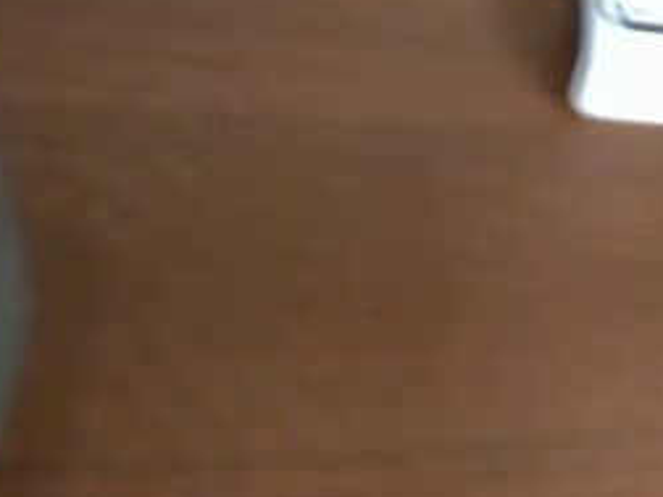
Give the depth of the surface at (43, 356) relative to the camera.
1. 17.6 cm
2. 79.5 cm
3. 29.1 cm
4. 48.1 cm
4. 48.1 cm
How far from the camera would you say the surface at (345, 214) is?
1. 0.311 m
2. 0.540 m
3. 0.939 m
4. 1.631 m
2. 0.540 m
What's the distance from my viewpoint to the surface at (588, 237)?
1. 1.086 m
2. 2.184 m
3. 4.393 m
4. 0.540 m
4. 0.540 m
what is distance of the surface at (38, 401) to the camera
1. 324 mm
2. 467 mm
2. 467 mm
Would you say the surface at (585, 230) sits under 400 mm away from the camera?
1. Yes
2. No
2. No
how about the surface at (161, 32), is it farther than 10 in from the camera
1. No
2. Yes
2. Yes
